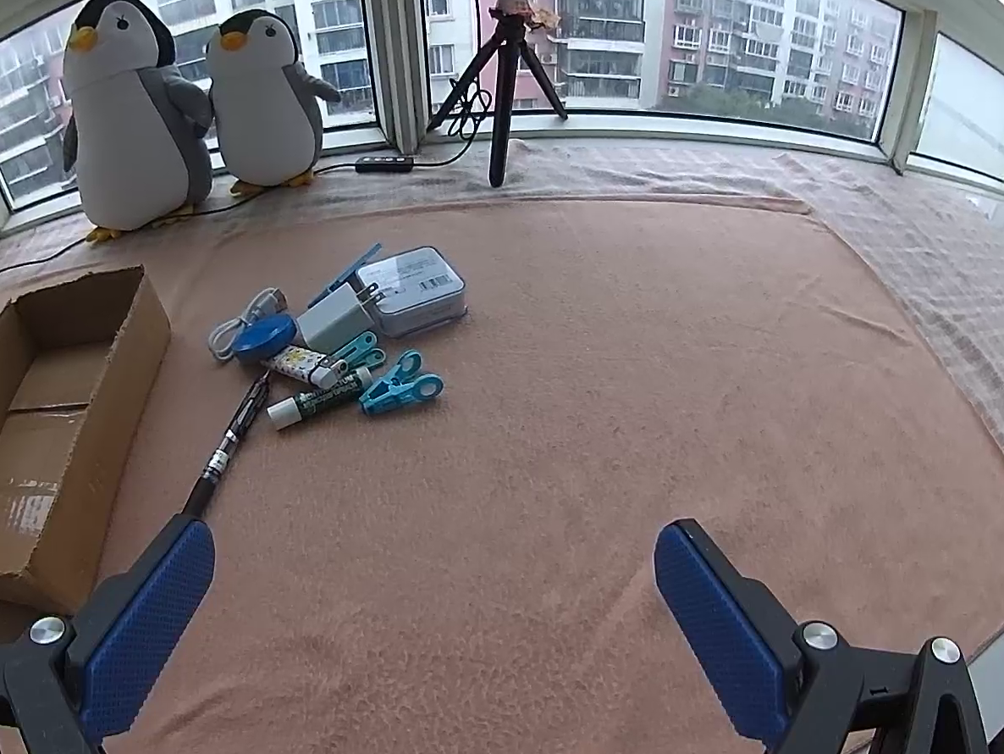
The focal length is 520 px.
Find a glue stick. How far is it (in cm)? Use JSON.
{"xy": [305, 406], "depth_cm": 32.4}
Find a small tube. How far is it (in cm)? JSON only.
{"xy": [300, 363], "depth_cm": 33.6}
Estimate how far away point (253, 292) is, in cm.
43.5
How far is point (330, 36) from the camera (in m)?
0.559
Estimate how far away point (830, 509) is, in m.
0.250
